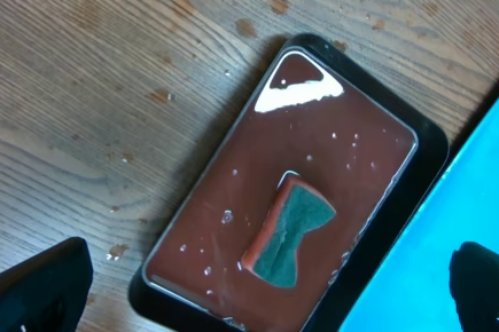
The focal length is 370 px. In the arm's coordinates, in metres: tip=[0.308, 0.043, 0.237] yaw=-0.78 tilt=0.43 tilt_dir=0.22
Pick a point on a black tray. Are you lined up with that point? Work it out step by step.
Black tray: pixel (164, 309)
Where the gripper would land: (204, 137)
Gap right in the image ≈ -0.037 m
Gap up in the image ≈ -0.150 m
Image right, in the arm's axes = (cos(yaw), sin(yaw)) = (cos(-0.78), sin(-0.78)) = (0.711, -0.703)
Image up, in the arm's axes = (-sin(yaw), cos(yaw)) = (0.703, 0.711)
Move = gap right · image right + gap up · image up = -0.037 · (0.711, -0.703) + (-0.150) · (0.703, 0.711) = (-0.132, -0.081) m
New position = tip + move = (0.308, 0.043) + (-0.132, -0.081) = (0.176, -0.038) m
Length of the move = √((-0.132)² + (-0.081)²) = 0.155 m
Lined up (within 0.02 m)? 0.155 ≥ 0.02, so no
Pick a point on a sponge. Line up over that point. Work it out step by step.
Sponge: pixel (302, 211)
Where the gripper would land: (204, 137)
Gap right in the image ≈ 0.089 m
Gap up in the image ≈ -0.070 m
Image right, in the arm's axes = (cos(yaw), sin(yaw)) = (cos(-0.78), sin(-0.78)) = (0.711, -0.703)
Image up, in the arm's axes = (-sin(yaw), cos(yaw)) = (0.703, 0.711)
Move = gap right · image right + gap up · image up = 0.089 · (0.711, -0.703) + (-0.070) · (0.703, 0.711) = (0.014, -0.112) m
New position = tip + move = (0.308, 0.043) + (0.014, -0.112) = (0.322, -0.069) m
Length of the move = √(0.014² + (-0.112)²) = 0.113 m
Lined up to begin with (within 0.02 m)? 0.113 ≥ 0.02, so no
